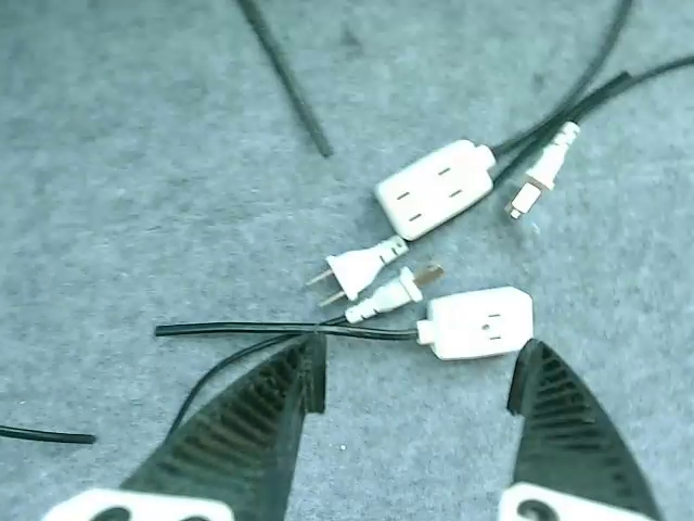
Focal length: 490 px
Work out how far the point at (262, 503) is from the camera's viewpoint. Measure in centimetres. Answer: 8.0 centimetres.
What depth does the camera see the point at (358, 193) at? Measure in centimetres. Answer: 24.4 centimetres.
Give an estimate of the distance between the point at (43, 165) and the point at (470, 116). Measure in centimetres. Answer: 20.4 centimetres.
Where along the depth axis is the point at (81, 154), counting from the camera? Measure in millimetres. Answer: 229 millimetres.
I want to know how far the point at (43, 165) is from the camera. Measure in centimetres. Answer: 22.8 centimetres.
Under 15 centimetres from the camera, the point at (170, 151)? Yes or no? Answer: No.
